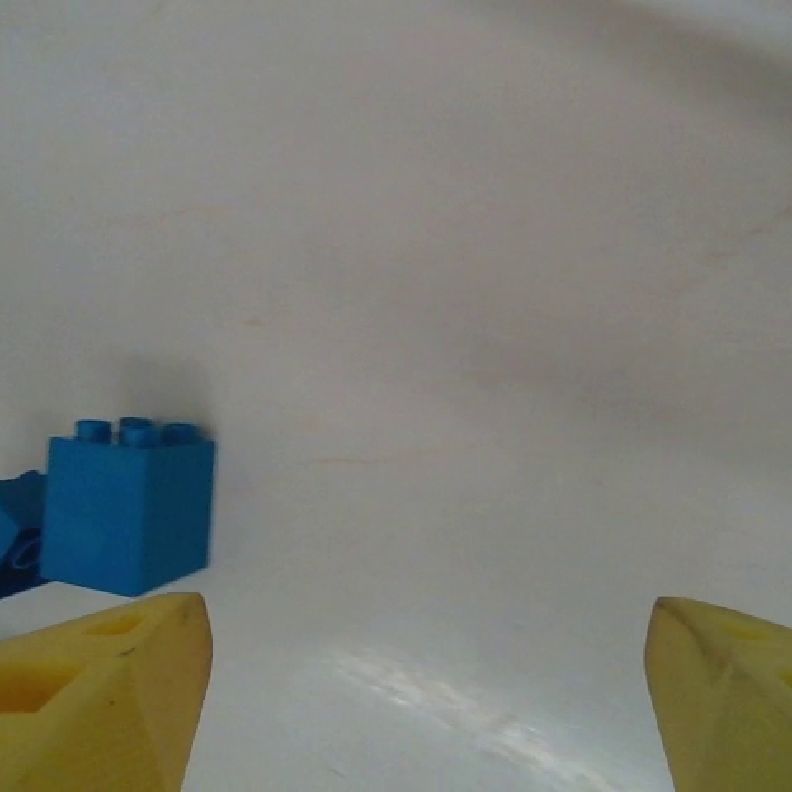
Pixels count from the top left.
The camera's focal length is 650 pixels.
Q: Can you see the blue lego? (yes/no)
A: Yes.
